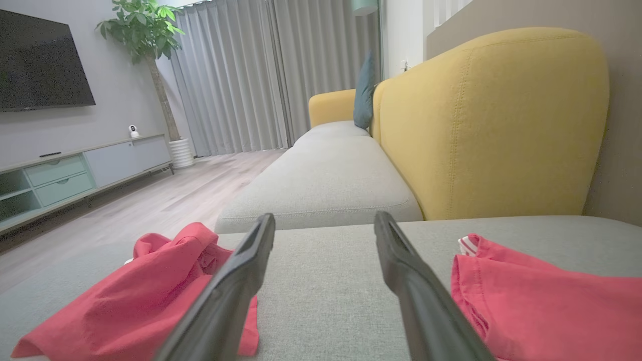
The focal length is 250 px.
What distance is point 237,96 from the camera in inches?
143.70

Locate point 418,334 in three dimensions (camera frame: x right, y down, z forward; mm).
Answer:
(25, 34, 62)

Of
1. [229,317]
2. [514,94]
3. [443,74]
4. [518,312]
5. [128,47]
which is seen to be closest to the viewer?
[229,317]

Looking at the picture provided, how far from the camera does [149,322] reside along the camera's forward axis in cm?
22.3

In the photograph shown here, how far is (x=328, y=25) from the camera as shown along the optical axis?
3.237 m

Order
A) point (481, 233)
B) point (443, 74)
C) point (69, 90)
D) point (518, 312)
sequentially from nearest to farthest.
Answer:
1. point (518, 312)
2. point (481, 233)
3. point (443, 74)
4. point (69, 90)

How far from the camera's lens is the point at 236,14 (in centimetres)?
325.7

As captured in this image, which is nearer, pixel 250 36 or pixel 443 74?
pixel 443 74

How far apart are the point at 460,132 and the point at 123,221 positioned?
206.7 centimetres

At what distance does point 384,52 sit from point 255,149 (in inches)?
89.85

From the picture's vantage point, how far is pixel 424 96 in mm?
597

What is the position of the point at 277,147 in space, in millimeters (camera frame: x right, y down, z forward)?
(-689, -834, 3880)

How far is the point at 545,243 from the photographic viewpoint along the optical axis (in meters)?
0.319

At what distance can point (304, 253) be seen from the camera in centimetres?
36.2

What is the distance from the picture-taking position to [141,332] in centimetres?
20.7

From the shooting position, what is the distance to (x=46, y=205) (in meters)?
1.684

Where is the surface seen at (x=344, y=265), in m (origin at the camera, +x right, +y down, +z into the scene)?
(0.031, 0.084, 0.318)

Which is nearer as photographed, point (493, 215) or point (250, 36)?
point (493, 215)

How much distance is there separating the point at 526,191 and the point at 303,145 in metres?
1.132

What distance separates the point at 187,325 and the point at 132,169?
3006 mm

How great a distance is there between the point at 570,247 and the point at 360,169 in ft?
1.858

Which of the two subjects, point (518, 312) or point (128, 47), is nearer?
point (518, 312)

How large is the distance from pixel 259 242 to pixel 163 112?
3.815 meters
